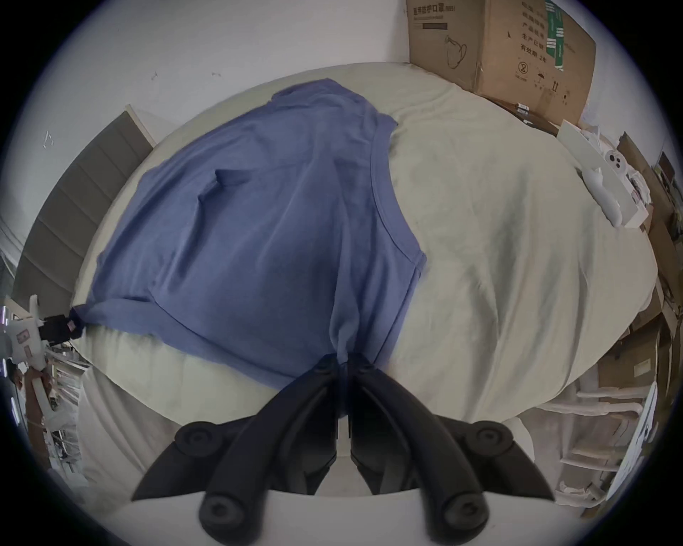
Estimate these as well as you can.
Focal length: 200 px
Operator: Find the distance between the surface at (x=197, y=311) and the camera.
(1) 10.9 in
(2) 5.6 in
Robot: (2)
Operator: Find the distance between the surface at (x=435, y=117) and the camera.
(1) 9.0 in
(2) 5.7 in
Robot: (1)
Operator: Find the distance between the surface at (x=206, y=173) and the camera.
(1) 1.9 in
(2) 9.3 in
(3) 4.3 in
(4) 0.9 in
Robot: (2)
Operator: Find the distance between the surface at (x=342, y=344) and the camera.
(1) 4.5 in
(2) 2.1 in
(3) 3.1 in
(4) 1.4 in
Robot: (1)
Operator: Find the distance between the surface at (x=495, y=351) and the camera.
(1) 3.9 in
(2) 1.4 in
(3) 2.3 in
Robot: (1)
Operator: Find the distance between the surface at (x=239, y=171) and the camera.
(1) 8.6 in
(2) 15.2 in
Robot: (1)
